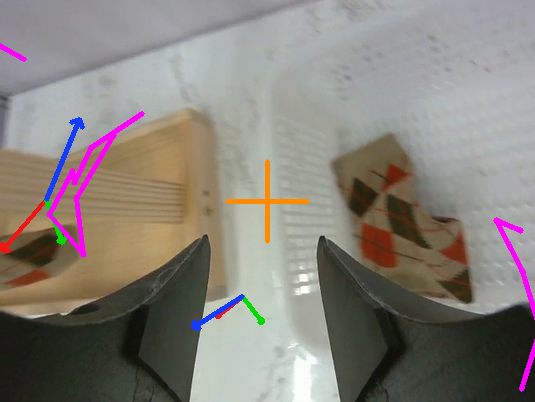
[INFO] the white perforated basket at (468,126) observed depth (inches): 12.2
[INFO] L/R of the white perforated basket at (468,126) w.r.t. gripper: right
